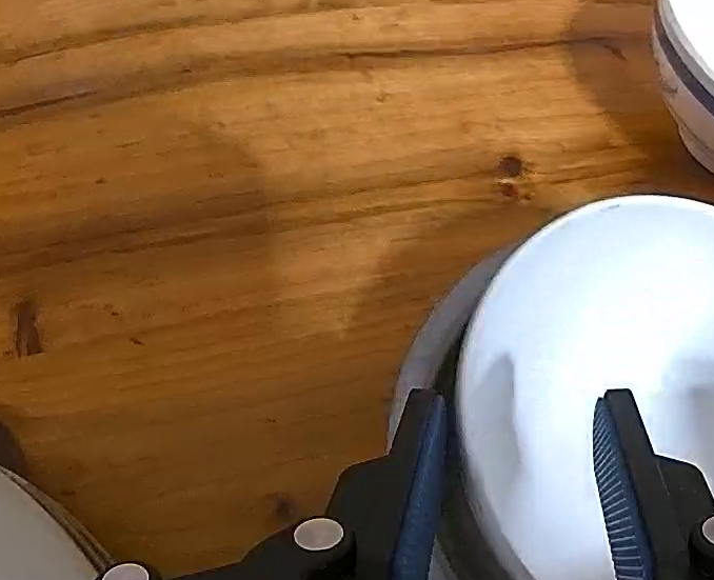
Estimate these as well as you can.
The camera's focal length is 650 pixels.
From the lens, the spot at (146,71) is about 23.5 centimetres away.
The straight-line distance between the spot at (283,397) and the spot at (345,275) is 4.3 centimetres.
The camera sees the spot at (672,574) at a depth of 6.8 centimetres.
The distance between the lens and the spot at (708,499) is 7.9 centimetres.
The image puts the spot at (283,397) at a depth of 18.3 centimetres.
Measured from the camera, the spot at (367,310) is 19.7 centimetres away.
